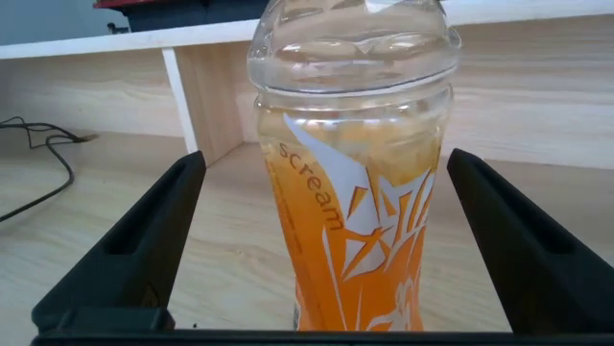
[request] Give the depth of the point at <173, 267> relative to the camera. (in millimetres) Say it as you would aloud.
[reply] Ninety millimetres.
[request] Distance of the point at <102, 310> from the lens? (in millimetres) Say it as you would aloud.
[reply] Sixty millimetres.
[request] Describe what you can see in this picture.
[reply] A clear-topped bottle with an orange label stands between two black gripper fingers on a light wooden surface, with a wooden shelf and a black cable behind it.
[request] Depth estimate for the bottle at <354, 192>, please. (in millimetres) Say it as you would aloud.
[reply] Eighty-six millimetres.
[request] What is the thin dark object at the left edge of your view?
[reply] A black cable
